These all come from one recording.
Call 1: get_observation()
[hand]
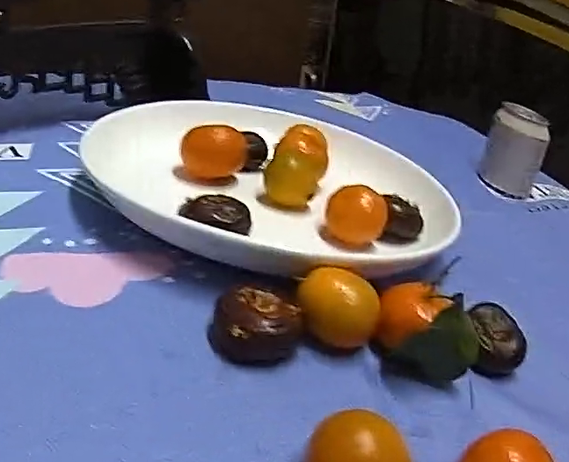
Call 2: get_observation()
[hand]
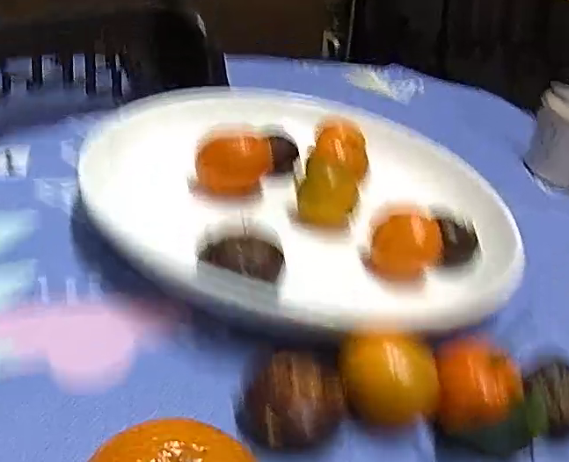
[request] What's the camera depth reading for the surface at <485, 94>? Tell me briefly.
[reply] Approximately 70.9 centimeters.
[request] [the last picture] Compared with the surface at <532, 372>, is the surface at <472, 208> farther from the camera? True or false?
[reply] True
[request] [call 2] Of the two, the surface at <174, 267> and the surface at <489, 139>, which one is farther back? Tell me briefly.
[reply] That's the surface at <489, 139>.
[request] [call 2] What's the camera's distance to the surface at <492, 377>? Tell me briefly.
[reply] Depth: 20.0 centimeters.
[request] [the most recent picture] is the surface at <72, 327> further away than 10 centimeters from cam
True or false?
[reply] True
